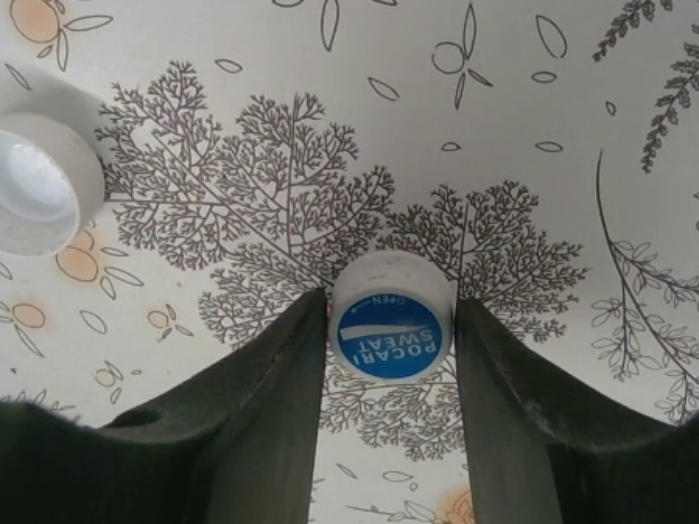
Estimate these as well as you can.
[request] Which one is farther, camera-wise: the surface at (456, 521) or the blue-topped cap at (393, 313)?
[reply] The surface at (456, 521) is farther.
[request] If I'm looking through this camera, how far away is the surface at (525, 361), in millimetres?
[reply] Close to 98 mm.
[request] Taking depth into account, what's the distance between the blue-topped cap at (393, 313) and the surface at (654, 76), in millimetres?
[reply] My estimate is 74 mm.
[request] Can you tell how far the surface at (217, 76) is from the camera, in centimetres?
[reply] Maybe 13.1 cm.
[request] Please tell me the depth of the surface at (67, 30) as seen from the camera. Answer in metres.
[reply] About 0.130 m.
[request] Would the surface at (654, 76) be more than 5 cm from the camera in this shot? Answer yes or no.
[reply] Yes.
